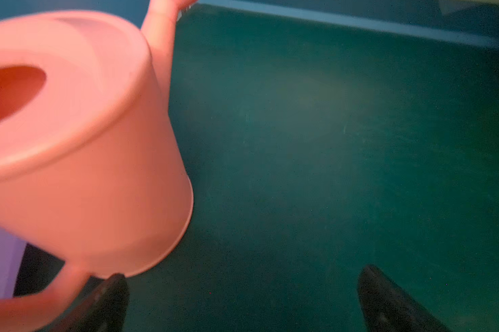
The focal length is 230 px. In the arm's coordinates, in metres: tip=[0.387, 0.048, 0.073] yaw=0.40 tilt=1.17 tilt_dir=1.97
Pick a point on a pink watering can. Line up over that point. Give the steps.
Pink watering can: pixel (50, 155)
Spot straight below the gripper: (235, 302)
Offset right in the image ≈ -0.054 m
Offset up in the image ≈ 0.019 m
Image right, in the arm's axes = (cos(yaw), sin(yaw)) = (cos(0.40), sin(0.40)) = (0.921, 0.389)
Image up, in the arm's axes = (-sin(yaw), cos(yaw)) = (-0.389, 0.921)
Move = offset right × image right + offset up × image up = -0.054 × (0.921, 0.389) + 0.019 × (-0.389, 0.921) = (-0.057, -0.004) m
Goal = tip + move = (0.387, 0.048) + (-0.057, -0.004) = (0.330, 0.044) m
Length of the move = √((-0.057)² + (-0.004)²) = 0.057 m
Lined up already (within 0.02 m)? 0.057 ≥ 0.02, so no
